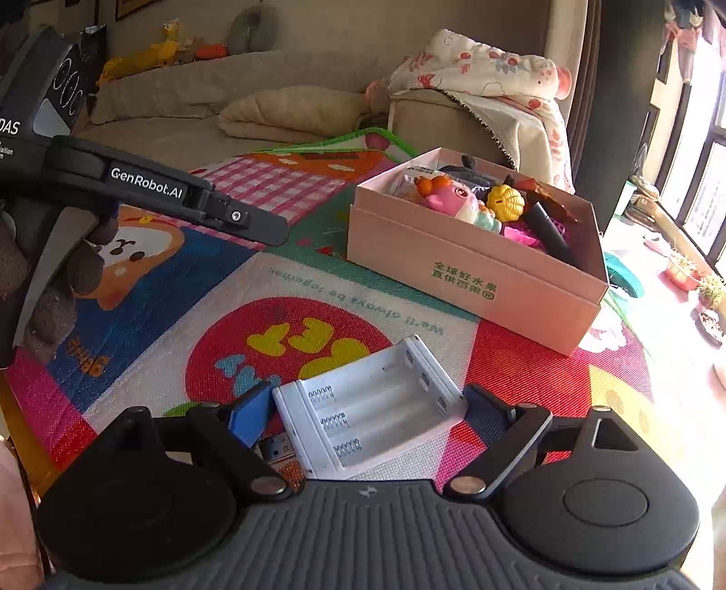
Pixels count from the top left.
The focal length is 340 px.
[request] Relative to the camera, is the white battery holder at pixel 368,409 nearer than the floral quilt at pixel 481,68?
[reply] Yes
[request] The colourful cartoon play mat at pixel 318,291 is how far from the beige sofa at pixel 191,91? [inches] Digits only.
[reply] 61.2
[request] From this vantage point, how far off is the colourful cartoon play mat at pixel 318,291? [inches] Digits only.
[reply] 9.9
[request] Tell me the distance from the viewpoint to the pink cardboard box at pixel 472,282. [inches] Digits only.
[reply] 8.9
[request] Would you say the yellow ribbed toy at pixel 506,202 sits under 5 in away from the camera?
[reply] No
